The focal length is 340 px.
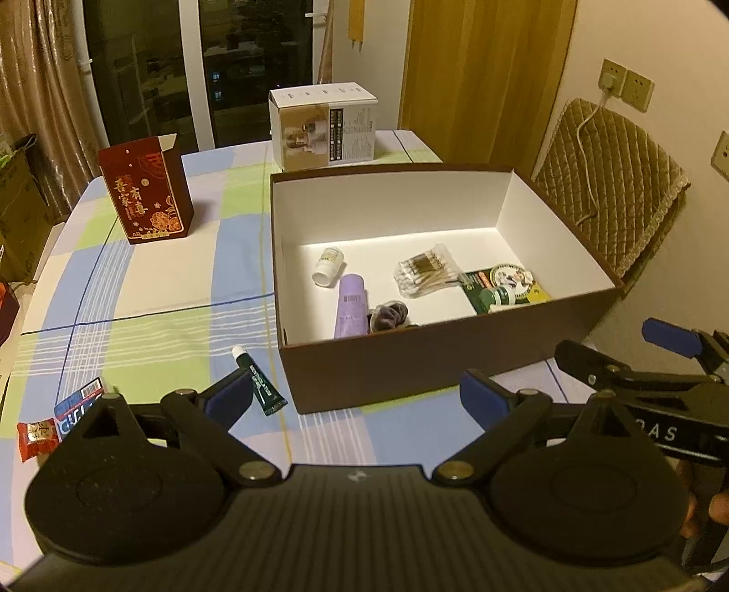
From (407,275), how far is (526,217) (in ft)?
0.653

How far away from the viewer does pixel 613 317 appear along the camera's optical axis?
2.482 ft

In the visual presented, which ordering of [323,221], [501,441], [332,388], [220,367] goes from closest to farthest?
[501,441] → [332,388] → [220,367] → [323,221]

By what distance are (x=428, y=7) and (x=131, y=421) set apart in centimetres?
83.5

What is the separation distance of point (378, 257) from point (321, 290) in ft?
0.312

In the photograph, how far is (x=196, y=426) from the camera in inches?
2.90

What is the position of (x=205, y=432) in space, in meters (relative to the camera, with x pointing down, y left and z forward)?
(0.034, 0.037, 0.071)

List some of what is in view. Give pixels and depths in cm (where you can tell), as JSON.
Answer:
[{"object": "purple tube", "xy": [351, 306], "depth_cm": 36.9}, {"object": "green packet", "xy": [506, 287], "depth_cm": 38.5}, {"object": "dark hair tie", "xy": [389, 315]}, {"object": "red sweet", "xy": [38, 438]}, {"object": "blue pack", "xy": [77, 405], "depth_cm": 24.9}, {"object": "dark green tube", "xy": [259, 381]}]

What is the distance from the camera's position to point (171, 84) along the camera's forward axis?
4.414ft

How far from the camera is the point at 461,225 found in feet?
1.634

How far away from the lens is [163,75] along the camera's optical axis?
4.236 ft

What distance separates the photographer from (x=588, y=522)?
0.037m

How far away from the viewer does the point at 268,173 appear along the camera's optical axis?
0.601 m

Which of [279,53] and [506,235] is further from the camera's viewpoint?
[279,53]

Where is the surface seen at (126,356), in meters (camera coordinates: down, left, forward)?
(0.078, 0.273, 0.331)

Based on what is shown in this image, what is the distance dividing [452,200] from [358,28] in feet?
2.617

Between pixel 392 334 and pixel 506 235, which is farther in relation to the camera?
pixel 506 235

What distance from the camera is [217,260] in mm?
444
